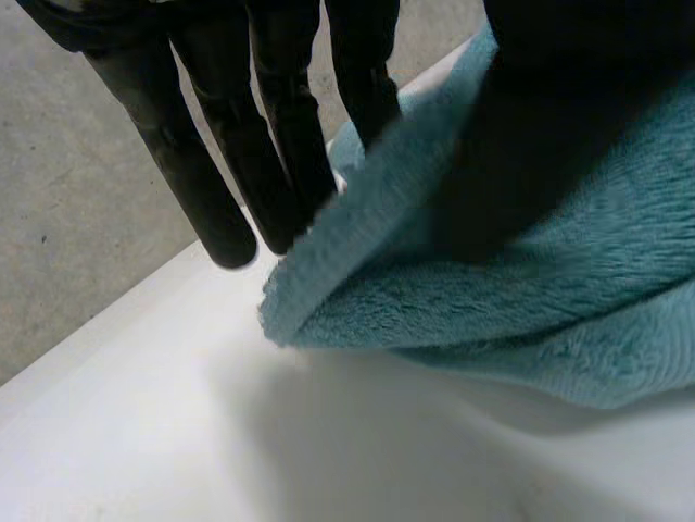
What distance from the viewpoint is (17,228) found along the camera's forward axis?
44.9cm

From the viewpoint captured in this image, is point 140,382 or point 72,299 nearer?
point 140,382

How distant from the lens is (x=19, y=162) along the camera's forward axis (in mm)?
445

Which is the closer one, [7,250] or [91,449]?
[91,449]

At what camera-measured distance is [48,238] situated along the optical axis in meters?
0.47

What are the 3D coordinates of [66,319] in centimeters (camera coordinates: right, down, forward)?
(-32.0, 6.2, 48.1)

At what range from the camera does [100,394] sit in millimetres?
330

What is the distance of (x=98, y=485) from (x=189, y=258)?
286 mm

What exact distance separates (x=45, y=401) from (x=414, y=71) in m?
0.68

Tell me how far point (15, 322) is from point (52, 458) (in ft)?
0.78

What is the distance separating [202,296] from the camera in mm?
395

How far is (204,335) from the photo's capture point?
0.34m

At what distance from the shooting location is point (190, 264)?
477 mm

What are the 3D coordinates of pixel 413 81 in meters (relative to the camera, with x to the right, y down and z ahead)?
(0.109, -0.309, 0.715)

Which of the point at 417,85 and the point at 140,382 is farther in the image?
the point at 417,85

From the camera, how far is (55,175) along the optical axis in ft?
1.52

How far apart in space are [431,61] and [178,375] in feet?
2.20

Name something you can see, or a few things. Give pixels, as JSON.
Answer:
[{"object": "towel", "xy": [520, 295]}]
